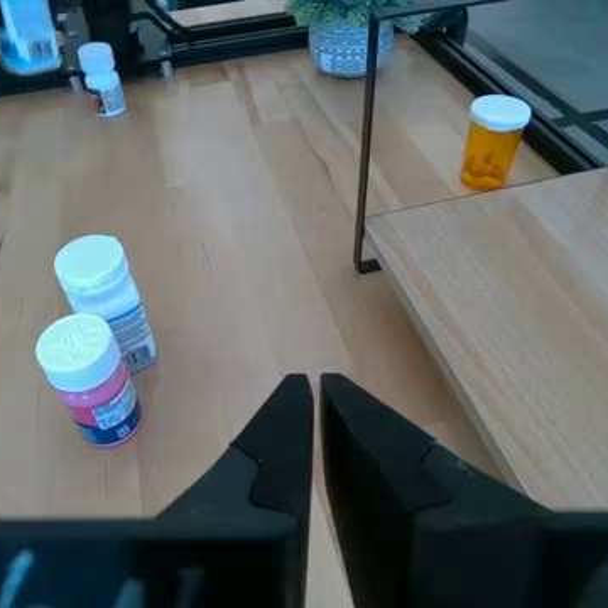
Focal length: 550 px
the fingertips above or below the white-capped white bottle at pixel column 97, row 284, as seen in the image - Below
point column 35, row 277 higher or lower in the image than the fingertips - Higher
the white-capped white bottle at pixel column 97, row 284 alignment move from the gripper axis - Left 104 millimeters and down 39 millimeters
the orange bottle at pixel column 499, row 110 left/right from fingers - Right 167 millimeters
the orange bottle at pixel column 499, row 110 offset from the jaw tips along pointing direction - 354 millimeters
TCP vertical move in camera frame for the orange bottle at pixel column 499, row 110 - Up
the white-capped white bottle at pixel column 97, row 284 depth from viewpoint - 296 millimeters
